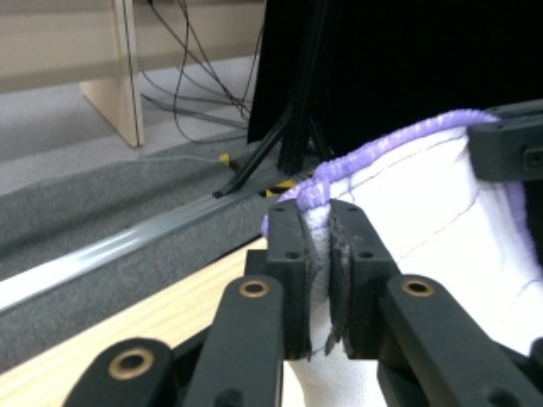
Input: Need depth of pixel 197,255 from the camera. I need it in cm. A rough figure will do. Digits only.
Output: 121
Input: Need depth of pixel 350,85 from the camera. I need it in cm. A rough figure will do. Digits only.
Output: 125
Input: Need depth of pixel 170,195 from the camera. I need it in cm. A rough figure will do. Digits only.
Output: 140
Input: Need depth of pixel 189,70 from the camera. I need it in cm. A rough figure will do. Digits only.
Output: 207
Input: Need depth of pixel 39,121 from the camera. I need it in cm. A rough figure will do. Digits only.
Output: 161
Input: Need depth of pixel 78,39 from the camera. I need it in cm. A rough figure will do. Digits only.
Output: 122
